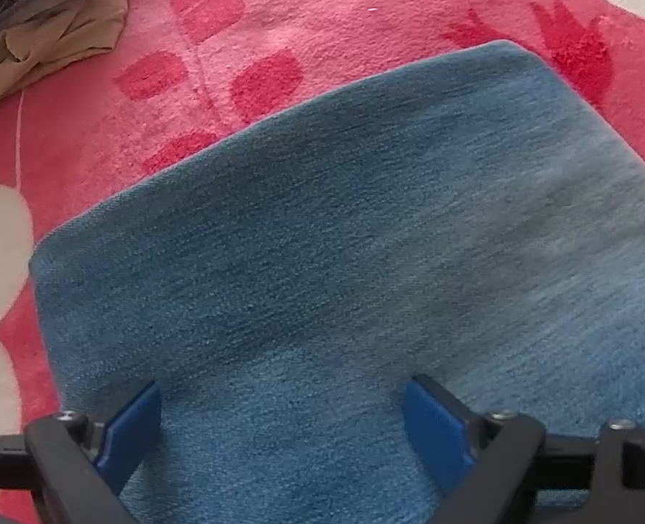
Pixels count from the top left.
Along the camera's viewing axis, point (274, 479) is 0.138 m out.
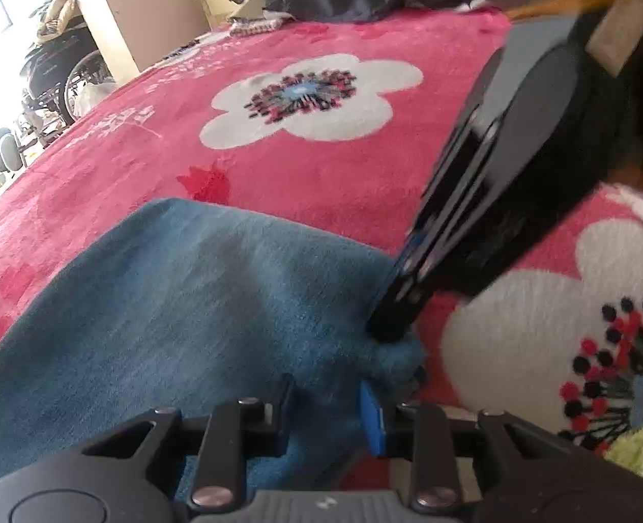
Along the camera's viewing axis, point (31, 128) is 1.558 m out.
